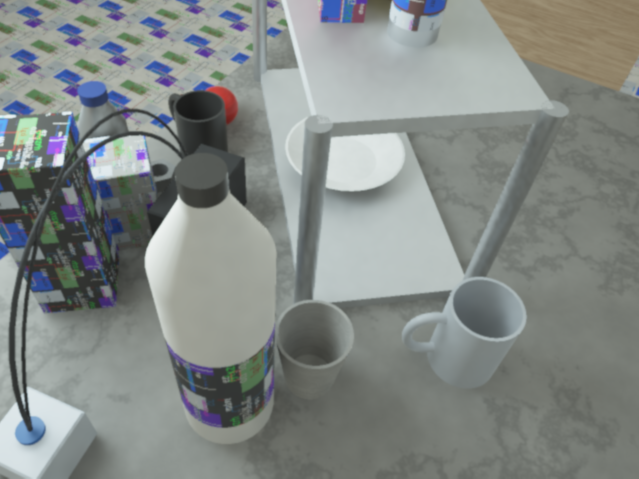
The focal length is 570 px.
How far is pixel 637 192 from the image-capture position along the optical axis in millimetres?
795

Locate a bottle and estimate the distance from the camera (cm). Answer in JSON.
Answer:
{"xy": [216, 303], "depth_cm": 35.6}

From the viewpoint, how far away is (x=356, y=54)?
494 millimetres

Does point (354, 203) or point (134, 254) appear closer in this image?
point (134, 254)

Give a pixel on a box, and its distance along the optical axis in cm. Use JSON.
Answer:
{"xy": [125, 188], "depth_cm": 59.9}

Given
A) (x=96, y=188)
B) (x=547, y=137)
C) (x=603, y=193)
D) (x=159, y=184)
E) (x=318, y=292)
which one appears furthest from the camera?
(x=603, y=193)

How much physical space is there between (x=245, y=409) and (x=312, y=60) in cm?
30.2

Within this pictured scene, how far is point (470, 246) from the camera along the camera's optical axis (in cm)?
71.3

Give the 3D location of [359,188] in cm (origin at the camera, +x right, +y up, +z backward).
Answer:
(4.9, 6.3, -71.0)

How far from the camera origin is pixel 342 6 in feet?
1.682

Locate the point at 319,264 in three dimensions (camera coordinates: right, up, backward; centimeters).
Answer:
(0.0, -2.9, -66.0)

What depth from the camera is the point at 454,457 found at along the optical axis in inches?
21.42

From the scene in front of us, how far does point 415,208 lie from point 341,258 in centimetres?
12.8

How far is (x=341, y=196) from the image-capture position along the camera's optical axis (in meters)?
0.732

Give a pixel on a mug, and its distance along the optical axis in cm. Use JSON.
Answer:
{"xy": [463, 347], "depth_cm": 53.8}

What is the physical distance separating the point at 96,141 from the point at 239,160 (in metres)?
0.159

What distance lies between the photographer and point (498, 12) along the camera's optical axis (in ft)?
7.665

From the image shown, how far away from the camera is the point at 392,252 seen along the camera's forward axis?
2.228 ft

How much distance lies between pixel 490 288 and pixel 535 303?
12.9cm

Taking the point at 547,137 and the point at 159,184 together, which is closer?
the point at 547,137
